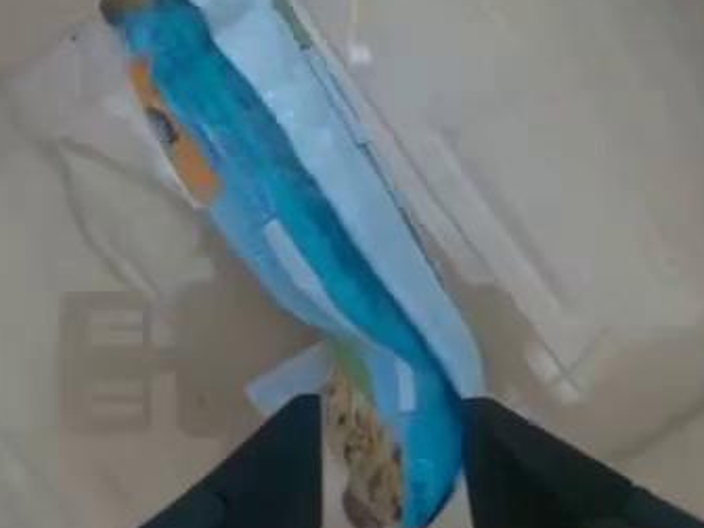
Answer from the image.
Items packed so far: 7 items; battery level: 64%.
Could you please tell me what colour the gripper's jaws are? Black
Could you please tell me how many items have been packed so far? 7 items
What forward advance puts the fingertips level with the blue bar at pixel column 286, row 218, in mm? Digits only. 10
How far does the blue bar at pixel column 286, row 218 sit to either side of the jaws, in mm? Digits only. Positive means right. -17
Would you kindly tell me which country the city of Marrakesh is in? Morocco
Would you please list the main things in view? A wrapped packet, clear plastic and dark gripper jaws
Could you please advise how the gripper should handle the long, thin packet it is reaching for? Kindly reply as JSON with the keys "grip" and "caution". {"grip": "Close the jaws gently across the narrow width of the packet", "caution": "Avoid squeezing hard, as the wrapper is flexible and the contents may be crushed"}
